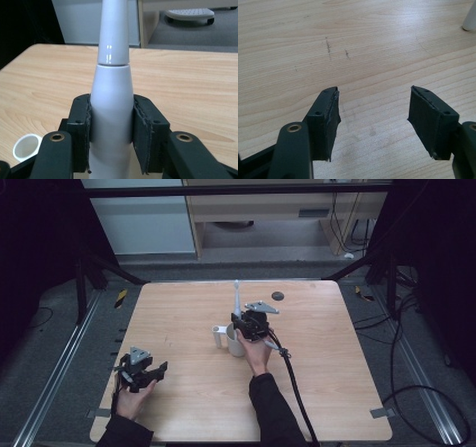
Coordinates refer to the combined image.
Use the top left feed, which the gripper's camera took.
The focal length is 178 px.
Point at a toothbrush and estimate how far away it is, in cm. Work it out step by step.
Position in the image: (112, 101)
Endpoints: (90, 97), (133, 98)
Span in the image = sqrt((133 - 90)^2 + (98 - 97)^2) = 43 px
Physical span: about 2.2 cm
Distance = focal length * physical span / span in the image = 178 * 2.2 / 43 = 9.1 cm
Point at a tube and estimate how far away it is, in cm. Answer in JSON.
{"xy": [26, 147], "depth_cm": 25.9}
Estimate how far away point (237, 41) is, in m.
1.29
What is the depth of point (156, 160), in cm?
7.6
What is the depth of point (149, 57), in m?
0.35
